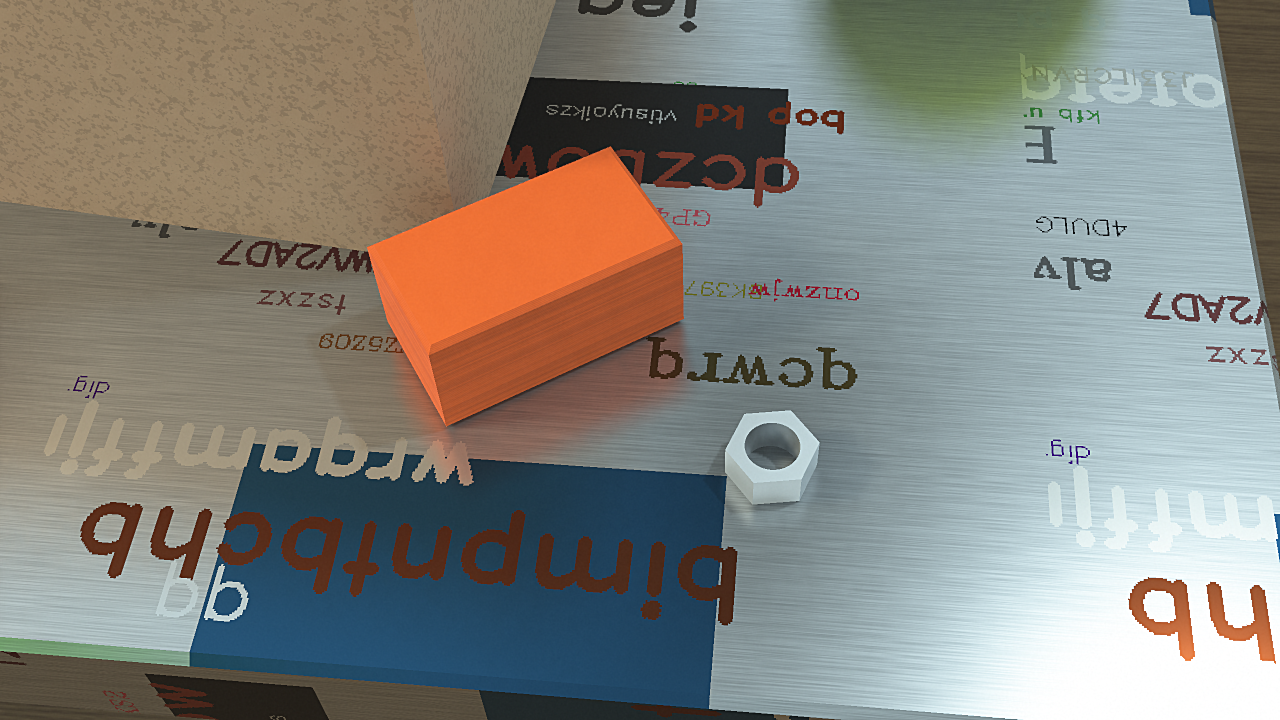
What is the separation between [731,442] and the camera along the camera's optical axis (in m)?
0.296

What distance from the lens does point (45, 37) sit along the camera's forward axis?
0.993 feet

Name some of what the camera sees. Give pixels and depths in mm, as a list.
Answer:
- nut (776, 435): 302 mm

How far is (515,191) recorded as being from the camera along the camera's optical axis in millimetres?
312

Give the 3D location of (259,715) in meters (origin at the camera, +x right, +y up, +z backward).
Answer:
(-0.076, -0.071, -0.301)

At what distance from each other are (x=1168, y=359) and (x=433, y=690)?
16.4 cm

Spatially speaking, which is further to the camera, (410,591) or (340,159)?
(340,159)

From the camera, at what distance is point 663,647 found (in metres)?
0.281

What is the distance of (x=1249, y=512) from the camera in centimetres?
29.3

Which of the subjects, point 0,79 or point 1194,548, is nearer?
point 1194,548

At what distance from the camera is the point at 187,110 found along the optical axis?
312 mm

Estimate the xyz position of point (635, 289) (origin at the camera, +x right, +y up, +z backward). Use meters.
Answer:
(-0.001, 0.014, -0.307)

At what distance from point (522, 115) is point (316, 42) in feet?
0.267

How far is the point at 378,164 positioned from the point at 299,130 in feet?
0.057

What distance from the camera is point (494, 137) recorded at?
345mm

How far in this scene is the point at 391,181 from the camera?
31.7 centimetres

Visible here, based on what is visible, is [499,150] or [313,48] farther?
[499,150]

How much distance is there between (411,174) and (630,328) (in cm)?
5.6
